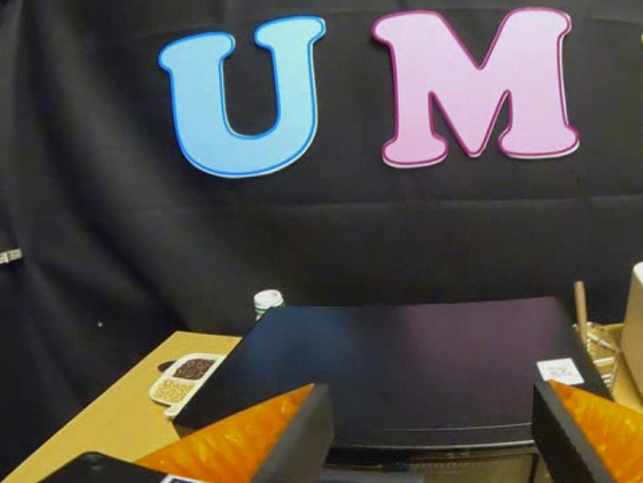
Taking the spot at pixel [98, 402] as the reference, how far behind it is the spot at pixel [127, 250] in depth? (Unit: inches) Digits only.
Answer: 11
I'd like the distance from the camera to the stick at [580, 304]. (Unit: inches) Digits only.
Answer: 21
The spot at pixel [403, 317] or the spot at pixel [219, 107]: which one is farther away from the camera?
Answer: spot at pixel [219, 107]
